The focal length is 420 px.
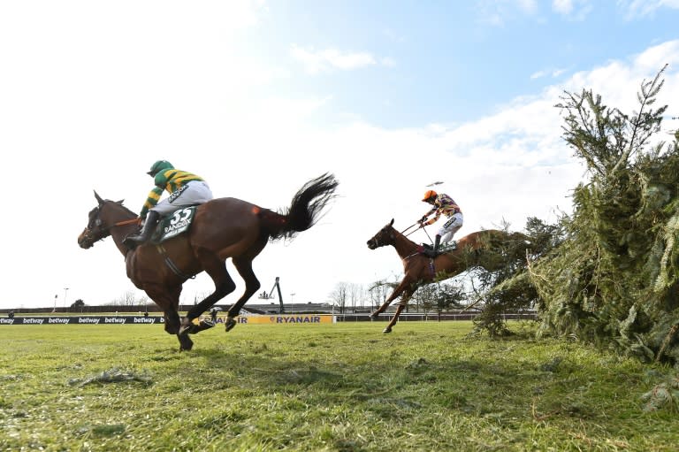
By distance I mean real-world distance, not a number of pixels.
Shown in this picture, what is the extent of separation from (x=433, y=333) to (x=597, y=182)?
6377mm

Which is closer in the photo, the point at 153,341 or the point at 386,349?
the point at 386,349

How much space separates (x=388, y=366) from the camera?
14.4 ft

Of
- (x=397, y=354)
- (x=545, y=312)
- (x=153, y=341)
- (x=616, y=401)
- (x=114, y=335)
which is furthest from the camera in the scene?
(x=114, y=335)

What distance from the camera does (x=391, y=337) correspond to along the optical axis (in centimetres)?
862

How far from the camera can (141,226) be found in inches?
281

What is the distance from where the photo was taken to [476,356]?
199 inches

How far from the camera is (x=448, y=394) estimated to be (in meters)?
2.87

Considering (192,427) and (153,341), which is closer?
(192,427)

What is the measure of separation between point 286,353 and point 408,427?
4023 mm

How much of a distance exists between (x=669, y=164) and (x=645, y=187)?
0.96 ft

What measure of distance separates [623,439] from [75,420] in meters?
3.08

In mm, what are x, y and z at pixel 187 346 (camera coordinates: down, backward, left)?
(1857, -6441, 2342)

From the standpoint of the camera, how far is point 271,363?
498cm

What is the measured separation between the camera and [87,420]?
8.46 ft

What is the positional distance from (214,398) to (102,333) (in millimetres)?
14013

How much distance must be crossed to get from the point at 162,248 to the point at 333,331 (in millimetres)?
7504

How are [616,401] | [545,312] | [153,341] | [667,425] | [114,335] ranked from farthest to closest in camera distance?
[114,335] > [153,341] > [545,312] > [616,401] > [667,425]

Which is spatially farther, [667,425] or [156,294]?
[156,294]

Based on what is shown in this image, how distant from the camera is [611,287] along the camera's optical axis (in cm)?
391

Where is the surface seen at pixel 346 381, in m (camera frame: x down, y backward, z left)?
(1.31, -3.51, -0.06)

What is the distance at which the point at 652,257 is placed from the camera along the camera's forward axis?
9.73ft

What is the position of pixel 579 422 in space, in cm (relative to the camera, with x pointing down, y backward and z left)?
(108, -229, -132)
